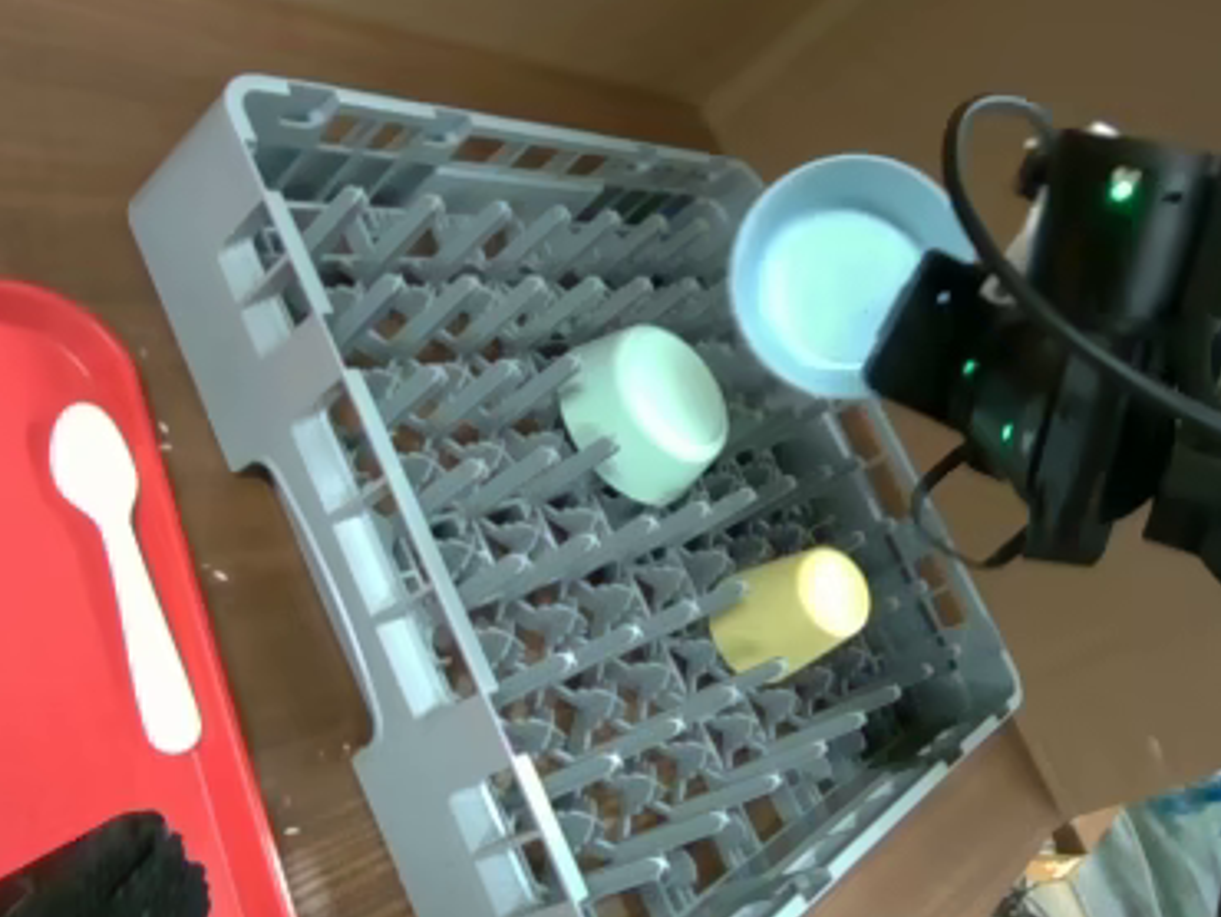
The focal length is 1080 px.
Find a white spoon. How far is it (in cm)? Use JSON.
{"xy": [90, 453], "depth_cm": 46.5}
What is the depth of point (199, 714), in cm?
45.7
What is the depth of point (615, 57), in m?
0.96
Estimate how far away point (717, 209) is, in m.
0.85
